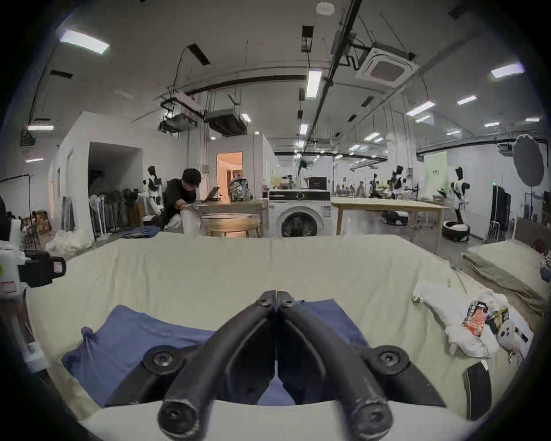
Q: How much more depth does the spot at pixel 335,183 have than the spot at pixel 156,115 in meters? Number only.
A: 3.49
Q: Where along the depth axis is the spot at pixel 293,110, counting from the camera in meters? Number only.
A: 7.30
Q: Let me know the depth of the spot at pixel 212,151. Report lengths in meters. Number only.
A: 6.40
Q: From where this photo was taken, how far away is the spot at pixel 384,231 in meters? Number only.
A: 3.39
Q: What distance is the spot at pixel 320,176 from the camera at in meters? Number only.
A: 7.87
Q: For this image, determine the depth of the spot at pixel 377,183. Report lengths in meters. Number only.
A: 5.79
